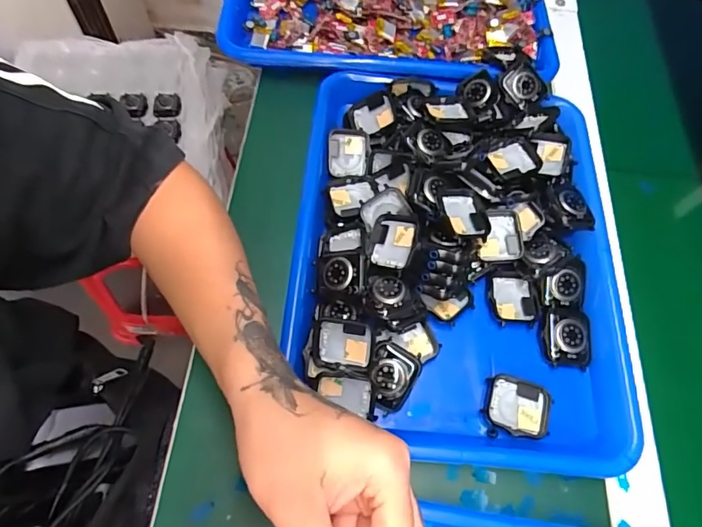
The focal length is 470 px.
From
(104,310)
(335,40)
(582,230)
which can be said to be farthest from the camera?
(104,310)

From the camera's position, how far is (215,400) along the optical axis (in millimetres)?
332

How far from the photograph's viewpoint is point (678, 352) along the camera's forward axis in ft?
2.786

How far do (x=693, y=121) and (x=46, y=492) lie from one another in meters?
0.952

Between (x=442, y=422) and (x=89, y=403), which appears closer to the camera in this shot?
(x=442, y=422)

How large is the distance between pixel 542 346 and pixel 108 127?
0.354 meters

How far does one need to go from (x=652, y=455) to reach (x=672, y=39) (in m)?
0.580

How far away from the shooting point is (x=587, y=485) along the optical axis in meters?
0.323

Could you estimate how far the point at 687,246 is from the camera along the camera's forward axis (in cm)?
81.0

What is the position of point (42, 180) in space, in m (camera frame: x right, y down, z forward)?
(-0.187, -0.051, 0.286)

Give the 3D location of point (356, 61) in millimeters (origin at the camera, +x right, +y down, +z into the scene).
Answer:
(5, -189, 442)

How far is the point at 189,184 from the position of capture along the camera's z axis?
13.67 inches

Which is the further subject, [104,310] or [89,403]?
[104,310]

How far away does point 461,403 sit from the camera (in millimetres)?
340

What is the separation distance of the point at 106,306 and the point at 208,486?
702 mm

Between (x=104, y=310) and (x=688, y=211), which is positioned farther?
(x=104, y=310)

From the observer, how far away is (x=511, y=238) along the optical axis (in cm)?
37.3

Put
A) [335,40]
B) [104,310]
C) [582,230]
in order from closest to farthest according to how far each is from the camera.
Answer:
[582,230] < [335,40] < [104,310]

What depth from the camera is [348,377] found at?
32.4 centimetres

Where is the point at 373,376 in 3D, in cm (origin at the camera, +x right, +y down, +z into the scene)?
(1.6, 7.9, 32.8)

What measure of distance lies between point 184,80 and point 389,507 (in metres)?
0.671

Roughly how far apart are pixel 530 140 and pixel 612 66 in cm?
42.5

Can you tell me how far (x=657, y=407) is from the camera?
2.920 feet
